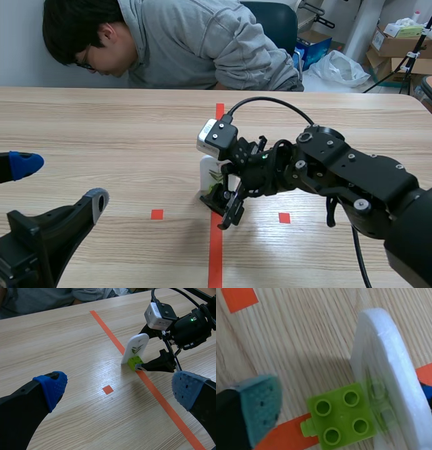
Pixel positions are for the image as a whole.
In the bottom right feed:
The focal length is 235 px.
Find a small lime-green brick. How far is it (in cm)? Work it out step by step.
Position in the image: (343, 418)
Edge pixels: (326, 392), (344, 446)
Size in the image = √((344 - 326)² + (446 - 392)²) = 57 px
True size ≈ 3.3 cm
Distance = focal length · true size / size in the image = 235 · 3.3 / 57 = 13.6 cm
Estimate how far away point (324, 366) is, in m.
0.163
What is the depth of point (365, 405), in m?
0.139
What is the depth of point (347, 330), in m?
0.169
